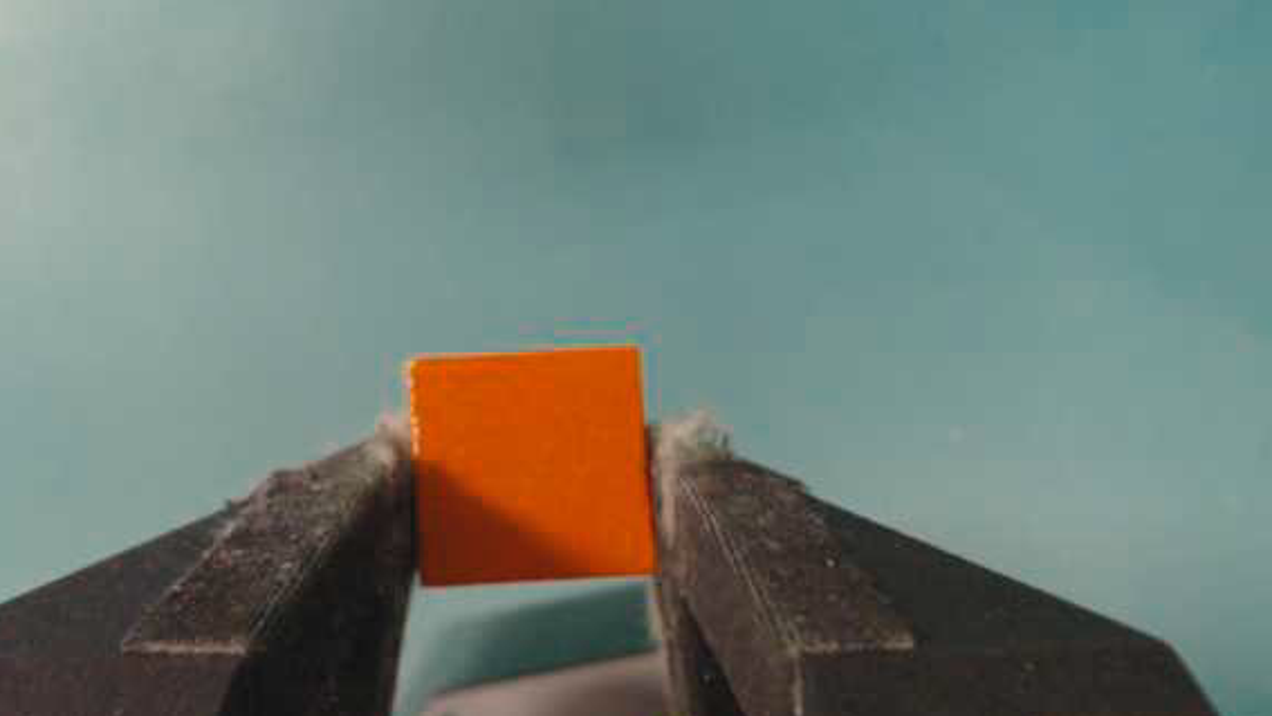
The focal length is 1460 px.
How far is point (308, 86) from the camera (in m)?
0.362
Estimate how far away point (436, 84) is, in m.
0.360
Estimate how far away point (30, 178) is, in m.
0.366
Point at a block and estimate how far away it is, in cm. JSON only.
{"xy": [532, 454], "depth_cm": 15.7}
